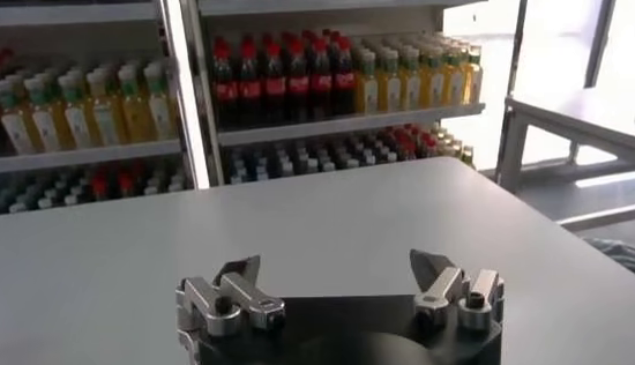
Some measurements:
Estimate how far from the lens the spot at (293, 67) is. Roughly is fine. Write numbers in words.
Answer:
Forty-four inches
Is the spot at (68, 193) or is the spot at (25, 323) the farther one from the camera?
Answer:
The spot at (68, 193)
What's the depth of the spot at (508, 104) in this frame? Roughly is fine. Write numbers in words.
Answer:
Forty-three inches
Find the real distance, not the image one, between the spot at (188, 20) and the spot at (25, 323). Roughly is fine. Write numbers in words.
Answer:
Thirty-one inches
